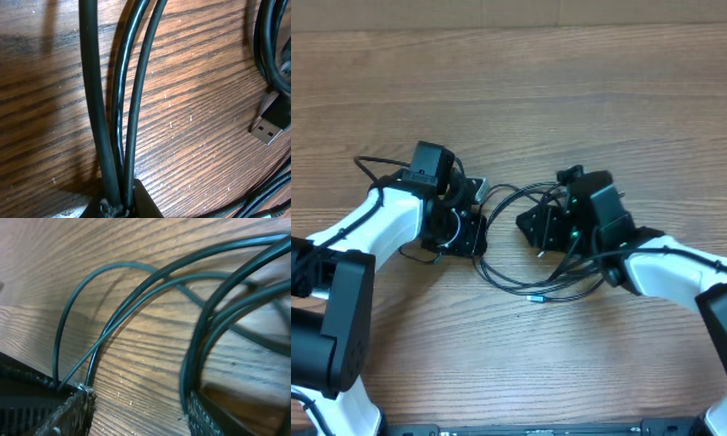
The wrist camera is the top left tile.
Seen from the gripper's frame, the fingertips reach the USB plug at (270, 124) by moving 9 centimeters right, 1 centimeter up and 4 centimeters forward.
